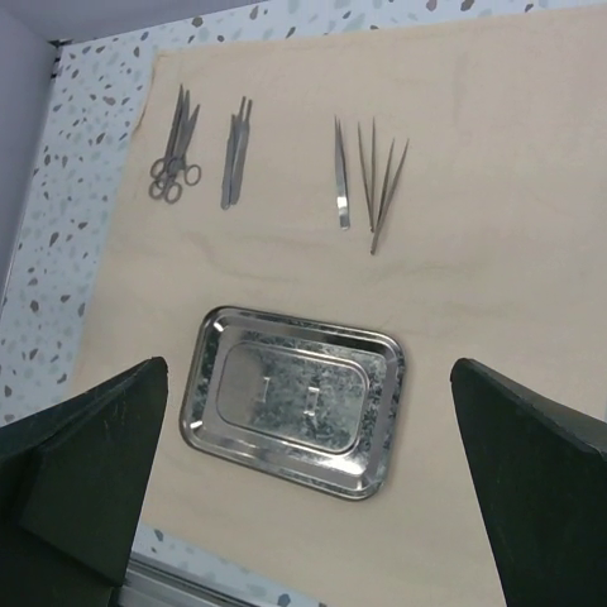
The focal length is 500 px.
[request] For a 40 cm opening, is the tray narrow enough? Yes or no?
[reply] Yes.
